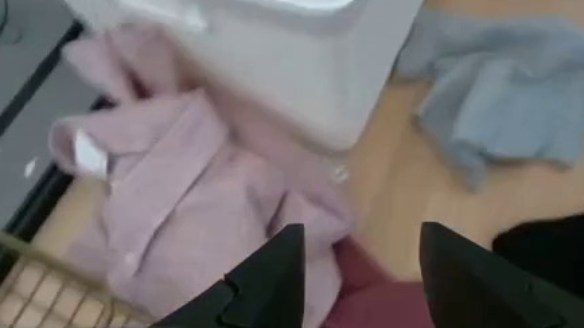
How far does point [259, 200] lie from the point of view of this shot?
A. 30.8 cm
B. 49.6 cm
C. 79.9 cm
A
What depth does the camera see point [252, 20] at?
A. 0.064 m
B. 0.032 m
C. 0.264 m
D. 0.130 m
C
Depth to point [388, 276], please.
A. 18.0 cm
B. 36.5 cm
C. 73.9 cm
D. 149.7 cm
B
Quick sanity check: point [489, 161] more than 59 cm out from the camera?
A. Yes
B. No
B
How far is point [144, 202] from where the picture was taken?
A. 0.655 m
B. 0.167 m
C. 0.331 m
C
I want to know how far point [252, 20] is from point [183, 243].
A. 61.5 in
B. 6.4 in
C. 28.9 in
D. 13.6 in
B
